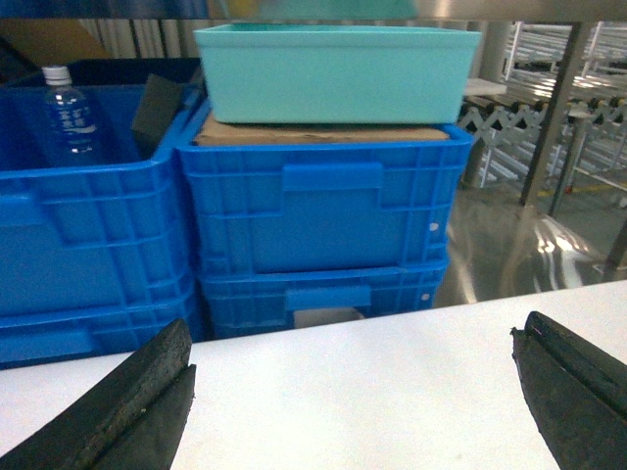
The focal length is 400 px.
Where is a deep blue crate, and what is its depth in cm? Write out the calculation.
Position in the image: (320, 206)
Endpoints: (196, 213), (454, 193)
Size in the image = sqrt((454 - 196)^2 + (213 - 193)^2) = 259 px
Real size: about 29.2 cm
Distance = focal length * real size / size in the image = 400 * 29.2 / 259 = 45.1 cm
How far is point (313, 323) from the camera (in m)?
0.516
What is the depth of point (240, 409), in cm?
37.2
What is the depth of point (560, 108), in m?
1.093
